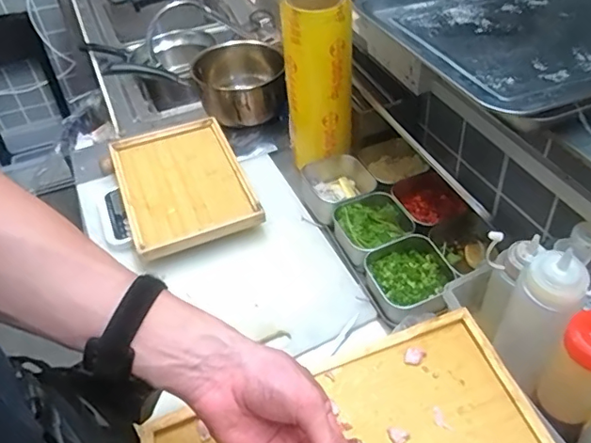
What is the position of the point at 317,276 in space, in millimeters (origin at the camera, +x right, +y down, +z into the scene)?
(35, 83, 800)

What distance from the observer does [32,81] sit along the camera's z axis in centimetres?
216.4

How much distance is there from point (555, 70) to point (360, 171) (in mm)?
376

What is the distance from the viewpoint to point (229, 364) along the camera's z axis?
40.9 cm

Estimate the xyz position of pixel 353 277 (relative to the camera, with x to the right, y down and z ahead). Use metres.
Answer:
(0.086, 0.082, 0.775)

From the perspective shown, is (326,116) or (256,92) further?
(256,92)

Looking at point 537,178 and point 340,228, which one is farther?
point 340,228

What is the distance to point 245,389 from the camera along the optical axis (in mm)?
407

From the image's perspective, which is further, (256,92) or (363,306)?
(256,92)

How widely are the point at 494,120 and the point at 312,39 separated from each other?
28.6 cm

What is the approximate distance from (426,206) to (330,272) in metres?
0.195

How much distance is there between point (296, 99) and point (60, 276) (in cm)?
53.3

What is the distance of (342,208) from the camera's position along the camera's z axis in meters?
0.804

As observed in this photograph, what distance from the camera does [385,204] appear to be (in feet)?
2.695

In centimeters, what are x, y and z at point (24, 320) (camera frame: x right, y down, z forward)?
(-18.8, 6.8, 39.0)

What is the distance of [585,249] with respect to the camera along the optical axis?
1.898 feet

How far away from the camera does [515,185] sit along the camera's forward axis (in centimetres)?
73.8

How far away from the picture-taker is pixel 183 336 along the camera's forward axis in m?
0.409

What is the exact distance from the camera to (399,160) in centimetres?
91.5

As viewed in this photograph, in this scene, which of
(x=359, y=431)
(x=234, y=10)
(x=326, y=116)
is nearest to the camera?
(x=359, y=431)

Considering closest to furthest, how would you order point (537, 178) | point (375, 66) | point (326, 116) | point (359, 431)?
point (359, 431) < point (537, 178) < point (326, 116) < point (375, 66)

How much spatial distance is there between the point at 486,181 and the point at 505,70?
251 mm

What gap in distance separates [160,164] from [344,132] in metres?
0.319
